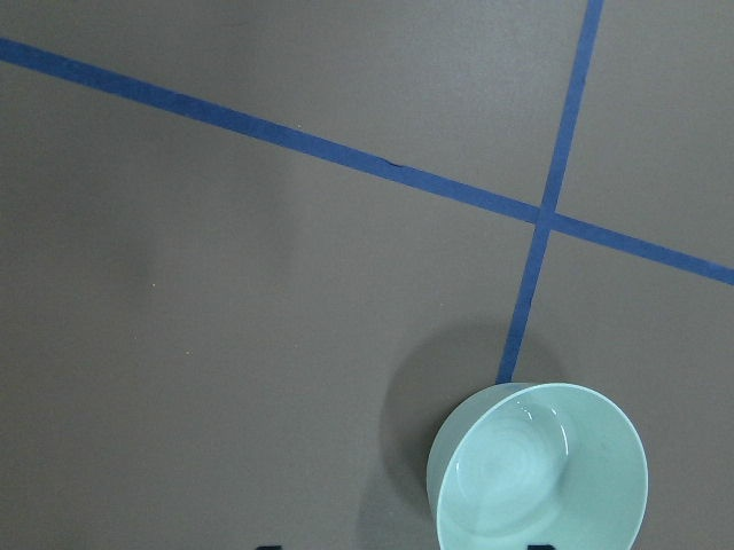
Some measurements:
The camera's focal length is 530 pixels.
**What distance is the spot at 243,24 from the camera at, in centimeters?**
26.0

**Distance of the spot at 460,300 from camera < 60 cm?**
Yes

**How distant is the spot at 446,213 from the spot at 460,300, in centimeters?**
4.9

